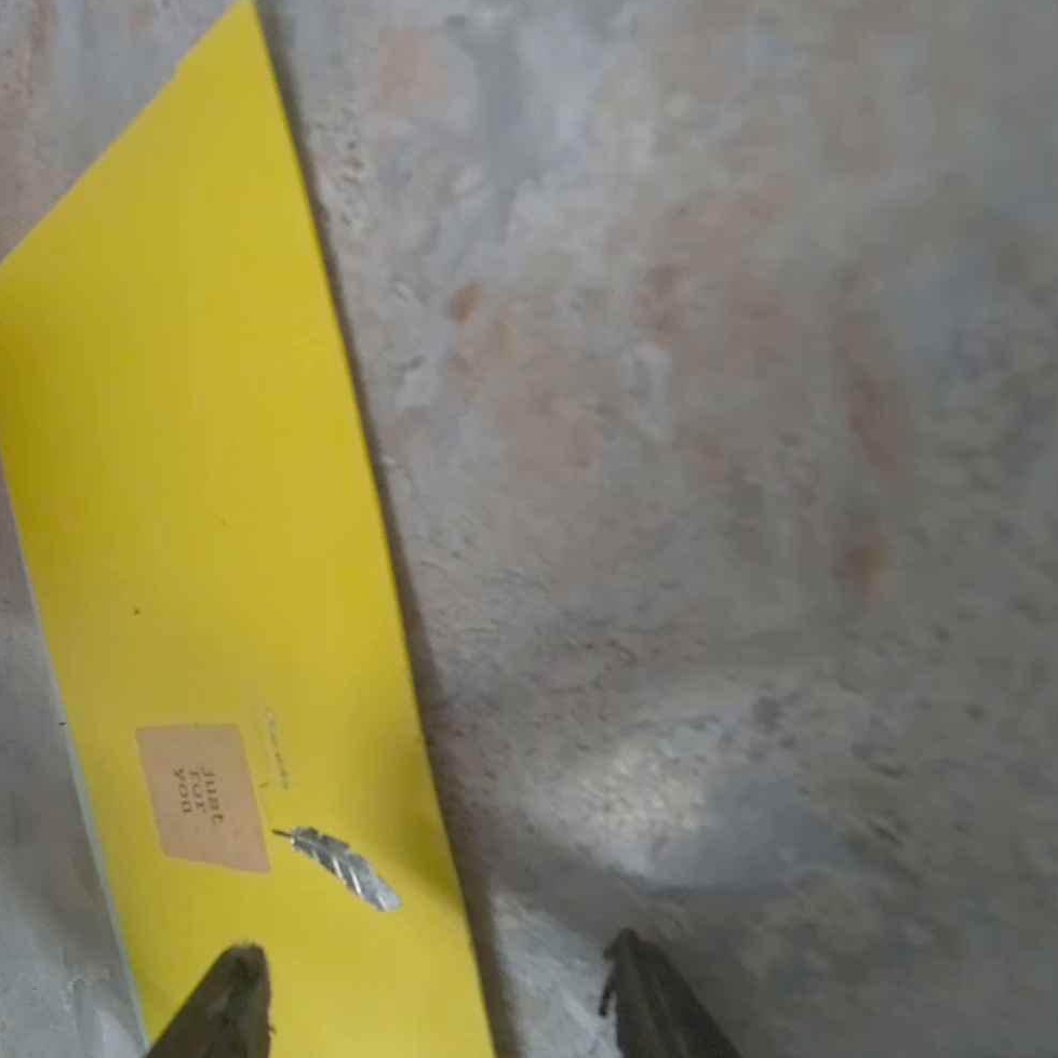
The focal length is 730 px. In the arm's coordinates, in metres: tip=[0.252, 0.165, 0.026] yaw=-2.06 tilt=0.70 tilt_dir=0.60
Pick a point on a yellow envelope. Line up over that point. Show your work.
Yellow envelope: at (151, 326)
Where the gripper would land: (505, 908)
Offset right in the image ≈ -0.075 m
Offset up in the image ≈ 0.083 m
Image right, in the arm's axes = (cos(yaw), sin(yaw)) = (cos(-2.06), sin(-2.06)) = (-0.470, -0.883)
Image up, in the arm's axes = (-sin(yaw), cos(yaw)) = (0.883, -0.470)
Move = offset right * image right + offset up * image up = -0.075 * (-0.470, -0.883) + 0.083 * (0.883, -0.470) = (0.109, 0.027) m
Target = tip + move = (0.252, 0.165) + (0.109, 0.027) = (0.361, 0.192) m
Distance to move = sqrt(0.109^2 + 0.027^2) = 0.112 m
Lined up already (within 0.02 m)? 0.112 >= 0.02, so no
